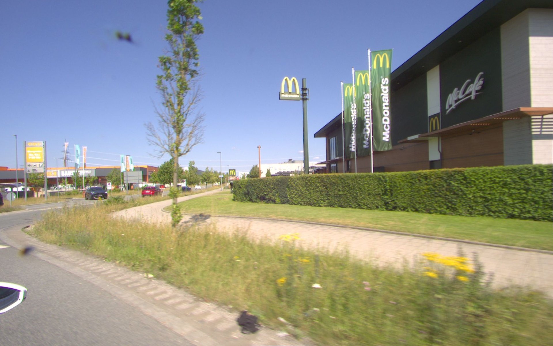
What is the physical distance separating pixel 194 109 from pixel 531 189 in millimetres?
10121

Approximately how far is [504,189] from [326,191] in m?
6.95

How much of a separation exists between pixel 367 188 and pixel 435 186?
275 centimetres

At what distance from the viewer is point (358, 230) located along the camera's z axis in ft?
26.0

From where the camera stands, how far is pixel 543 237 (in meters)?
6.80

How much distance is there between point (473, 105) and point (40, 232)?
21.0 metres

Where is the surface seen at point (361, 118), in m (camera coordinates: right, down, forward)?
(6.92, -4.69, 23.17)

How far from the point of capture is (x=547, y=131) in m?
13.0

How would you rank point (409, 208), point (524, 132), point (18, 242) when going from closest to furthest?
point (18, 242) < point (409, 208) < point (524, 132)

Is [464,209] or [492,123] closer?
[464,209]

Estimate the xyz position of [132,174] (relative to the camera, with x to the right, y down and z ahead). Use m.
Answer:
(-30.34, -0.73, 59.33)

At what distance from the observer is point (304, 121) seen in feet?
177

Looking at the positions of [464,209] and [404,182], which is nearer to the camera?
[464,209]

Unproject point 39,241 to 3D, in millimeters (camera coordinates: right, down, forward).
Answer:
(-6374, 1640, 7600)

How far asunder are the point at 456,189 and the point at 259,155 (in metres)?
27.5

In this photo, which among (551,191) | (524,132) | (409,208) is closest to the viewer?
(551,191)

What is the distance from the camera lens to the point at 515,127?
45.4 ft

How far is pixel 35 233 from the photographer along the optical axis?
8.90 metres

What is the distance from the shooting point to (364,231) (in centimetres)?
789

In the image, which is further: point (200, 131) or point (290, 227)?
point (290, 227)

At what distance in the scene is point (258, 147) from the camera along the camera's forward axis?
36223mm

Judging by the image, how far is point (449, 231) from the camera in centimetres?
745

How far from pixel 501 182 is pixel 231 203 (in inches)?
538
